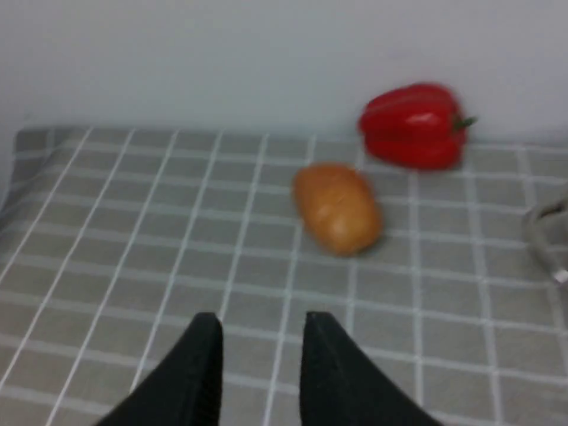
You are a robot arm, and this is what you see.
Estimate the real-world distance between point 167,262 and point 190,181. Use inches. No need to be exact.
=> 4 inches
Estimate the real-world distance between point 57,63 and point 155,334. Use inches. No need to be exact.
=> 11 inches
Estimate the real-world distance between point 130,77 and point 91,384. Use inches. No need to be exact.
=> 11 inches
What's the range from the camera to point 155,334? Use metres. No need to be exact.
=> 0.39 metres
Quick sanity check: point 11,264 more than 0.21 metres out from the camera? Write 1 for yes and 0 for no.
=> 1
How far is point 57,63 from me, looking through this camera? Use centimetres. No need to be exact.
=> 51 centimetres
